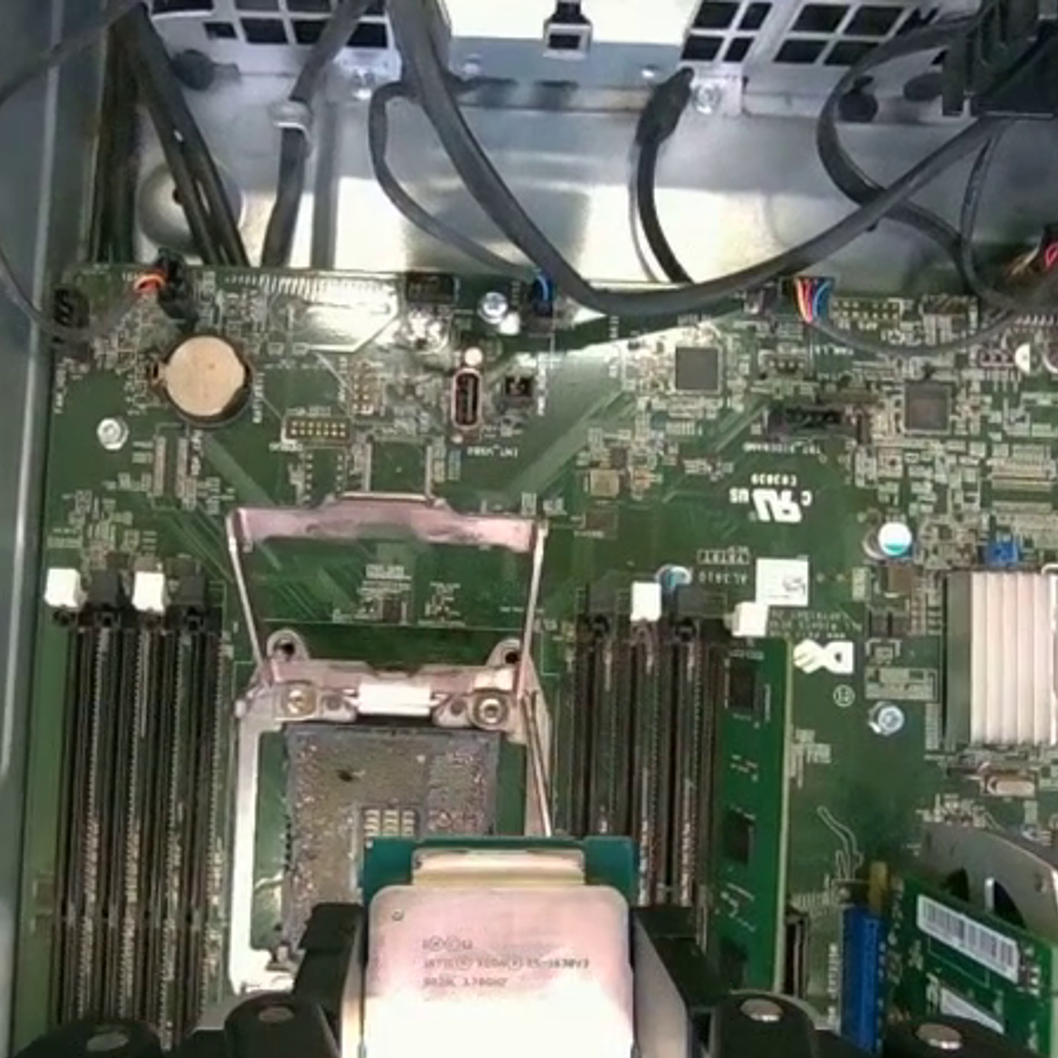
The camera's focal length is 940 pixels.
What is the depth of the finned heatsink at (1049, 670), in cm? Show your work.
Real size: about 4.1 cm
Opposite edges: (1048, 744), (1051, 571)
Apparent size = sqrt((1051 - 1048)^2 + (744 - 571)^2) = 173 px
Depth = focal length * real size / apparent size = 940 * 4.1 / 173 = 22.3 cm
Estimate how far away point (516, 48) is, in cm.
15.9
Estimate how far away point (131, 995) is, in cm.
22.5
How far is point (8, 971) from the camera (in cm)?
22.7
